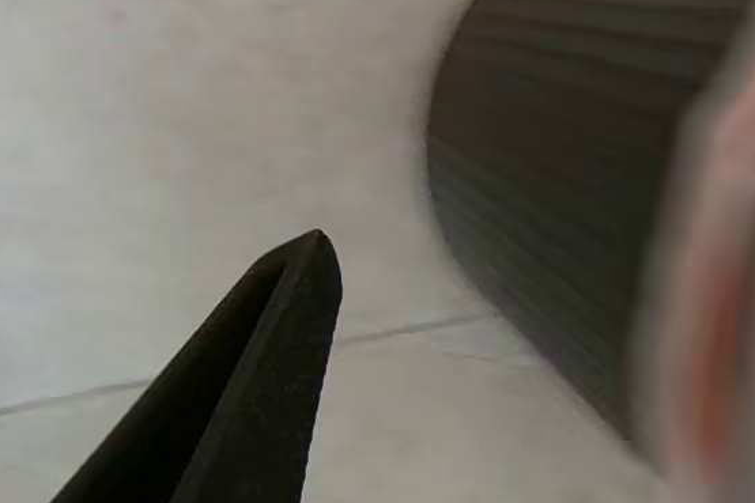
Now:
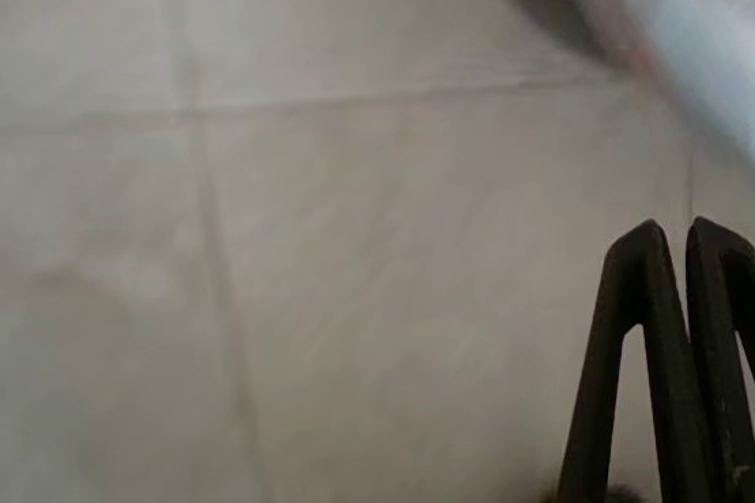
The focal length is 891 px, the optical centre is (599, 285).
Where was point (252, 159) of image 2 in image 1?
[50, 465]
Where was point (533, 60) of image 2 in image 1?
[458, 290]
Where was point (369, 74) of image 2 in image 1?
hidden
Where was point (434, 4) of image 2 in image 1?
[324, 232]
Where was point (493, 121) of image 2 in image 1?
[403, 371]
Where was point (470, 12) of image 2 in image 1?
[374, 238]
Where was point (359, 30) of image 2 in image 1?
[215, 274]
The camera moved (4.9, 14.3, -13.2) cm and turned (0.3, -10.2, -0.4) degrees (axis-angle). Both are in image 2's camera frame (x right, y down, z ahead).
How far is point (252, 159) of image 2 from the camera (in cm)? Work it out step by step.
Same point in image 1: (50, 465)
Lens distortion: small
With the camera's turn undone = (50, 465) rotated by (-0.3, 10.2, 0.4) degrees = (248, 451)
Parallax in y = 451 - 159 = 292 px
Pixels from centre = 451 - 285 = 166 px
Depth = (focal length * move down - pixels from centre * move ahead) / parallax = (891 * 14.3 - 166 * (-13.2)) / 292 = (12741.3 - (-2191.2)) / 292 = 14932.5 / 292 = 51.1 cm
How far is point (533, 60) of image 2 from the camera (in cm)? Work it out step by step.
Same point in image 1: (458, 290)
Lens distortion: small
With the camera's turn undone = (458, 290) rotated by (-0.3, 10.2, 0.4) degrees = (618, 294)
Parallax in y = 294 - 60 = 234 px
Pixels from centre = 294 - 285 = 9 px
Depth = (focal length * move down - pixels from centre * move ahead) / parallax = (891 * 14.3 - 9 * (-13.2)) / 234 = (12741.3 - (-118.8)) / 234 = 12860.1 / 234 = 55.0 cm
